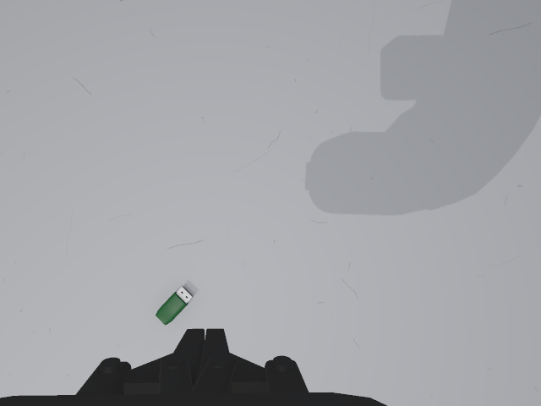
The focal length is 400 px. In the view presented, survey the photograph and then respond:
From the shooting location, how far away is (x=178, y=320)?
0.385 metres

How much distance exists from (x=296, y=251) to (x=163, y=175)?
14.8 cm

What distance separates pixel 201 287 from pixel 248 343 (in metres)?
0.069

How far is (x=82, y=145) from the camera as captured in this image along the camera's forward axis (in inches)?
15.55

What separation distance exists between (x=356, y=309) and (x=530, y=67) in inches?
10.46

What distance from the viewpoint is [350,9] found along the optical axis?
38.4 centimetres

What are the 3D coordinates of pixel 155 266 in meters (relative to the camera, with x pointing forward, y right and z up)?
(0.388, -0.112, -0.062)

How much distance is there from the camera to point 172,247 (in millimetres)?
387

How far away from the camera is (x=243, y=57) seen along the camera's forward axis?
388 millimetres

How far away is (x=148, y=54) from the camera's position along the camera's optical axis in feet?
1.291

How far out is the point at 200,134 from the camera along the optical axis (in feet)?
1.275

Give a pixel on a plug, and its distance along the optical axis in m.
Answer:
[173, 305], 0.376 m

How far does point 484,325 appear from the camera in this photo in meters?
0.371

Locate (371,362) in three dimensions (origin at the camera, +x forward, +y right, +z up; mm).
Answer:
(375, 91, -145)

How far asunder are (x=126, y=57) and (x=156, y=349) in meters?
0.290
